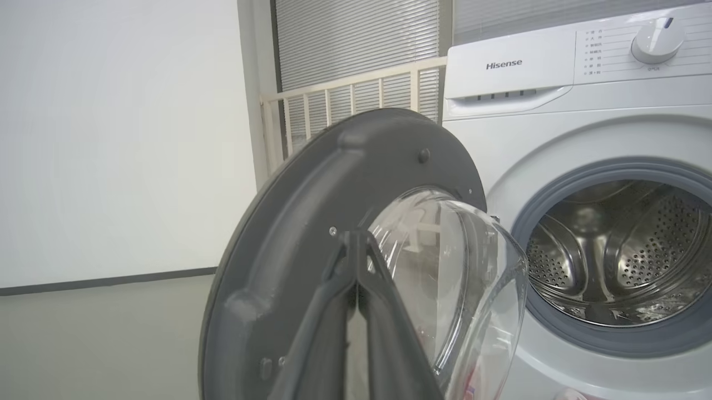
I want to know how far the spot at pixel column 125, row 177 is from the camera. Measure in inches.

41.0 in

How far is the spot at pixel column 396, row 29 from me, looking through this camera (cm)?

118.5 cm

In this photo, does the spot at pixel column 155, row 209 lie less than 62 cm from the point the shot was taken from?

no

